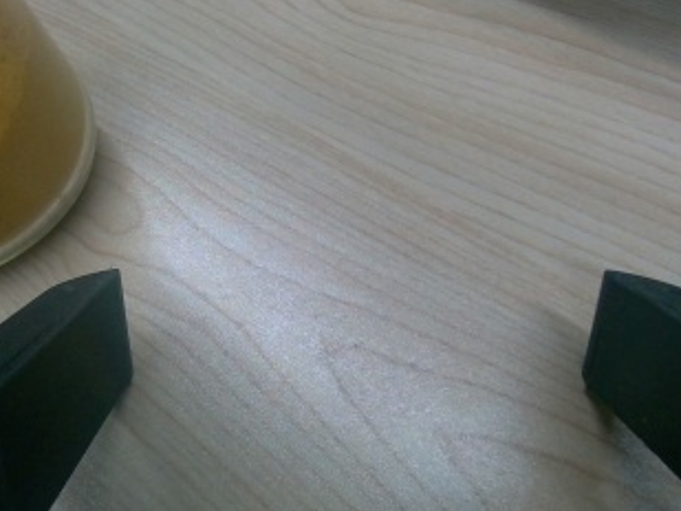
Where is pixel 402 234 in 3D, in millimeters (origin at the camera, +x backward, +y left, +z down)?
(-119, -15, -5)

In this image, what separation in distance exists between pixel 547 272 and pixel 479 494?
0.05 meters

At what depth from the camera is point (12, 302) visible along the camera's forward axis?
10.6 cm

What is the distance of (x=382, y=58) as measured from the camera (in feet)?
0.49

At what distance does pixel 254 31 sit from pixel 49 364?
0.412 feet

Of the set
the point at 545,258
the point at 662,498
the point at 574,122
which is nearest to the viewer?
the point at 662,498

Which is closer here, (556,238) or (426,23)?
(556,238)

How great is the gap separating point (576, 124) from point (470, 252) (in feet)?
0.18

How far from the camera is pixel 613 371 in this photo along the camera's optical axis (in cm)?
8.3

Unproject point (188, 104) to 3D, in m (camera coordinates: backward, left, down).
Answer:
(-0.136, 0.044, -0.044)

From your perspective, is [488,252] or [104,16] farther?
[104,16]

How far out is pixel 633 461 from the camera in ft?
0.32

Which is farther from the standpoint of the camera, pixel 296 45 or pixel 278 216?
pixel 296 45

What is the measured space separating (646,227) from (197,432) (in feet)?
0.38

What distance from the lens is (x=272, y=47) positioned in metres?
0.15

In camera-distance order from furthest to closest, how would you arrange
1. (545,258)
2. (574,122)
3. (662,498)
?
(574,122), (545,258), (662,498)

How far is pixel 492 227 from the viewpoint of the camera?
0.398 ft

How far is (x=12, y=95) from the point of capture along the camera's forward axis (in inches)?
3.65

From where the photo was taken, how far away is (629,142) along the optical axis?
0.14 meters

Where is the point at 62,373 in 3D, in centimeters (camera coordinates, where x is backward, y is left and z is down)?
(-6.5, 3.9, 1.6)

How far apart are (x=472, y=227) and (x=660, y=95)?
0.08m

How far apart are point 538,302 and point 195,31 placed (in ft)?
0.42

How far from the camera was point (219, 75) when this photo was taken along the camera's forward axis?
0.14 meters
